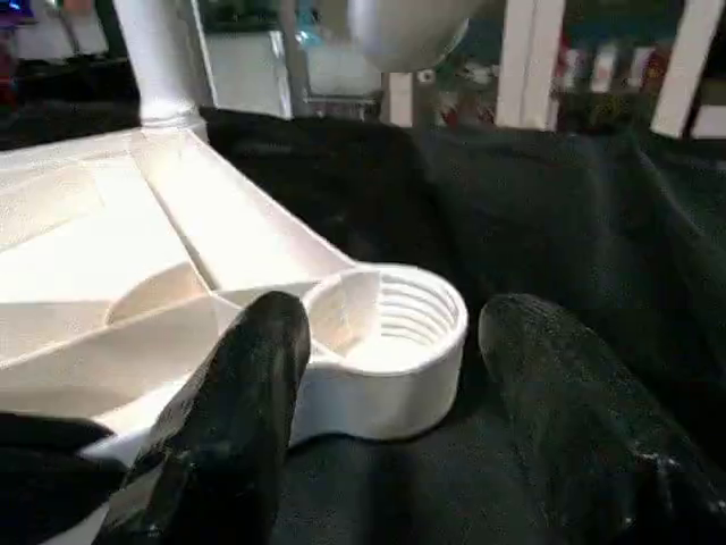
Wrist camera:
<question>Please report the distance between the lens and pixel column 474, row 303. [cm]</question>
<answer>26.6 centimeters</answer>
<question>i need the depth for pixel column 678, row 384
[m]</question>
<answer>0.207 meters</answer>
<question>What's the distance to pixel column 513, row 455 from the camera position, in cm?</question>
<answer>18.3 centimeters</answer>
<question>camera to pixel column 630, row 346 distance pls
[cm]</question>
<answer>23.1 centimeters</answer>
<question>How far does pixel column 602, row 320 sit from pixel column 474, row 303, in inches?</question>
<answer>2.8 inches</answer>
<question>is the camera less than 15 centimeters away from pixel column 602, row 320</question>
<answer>Nope</answer>
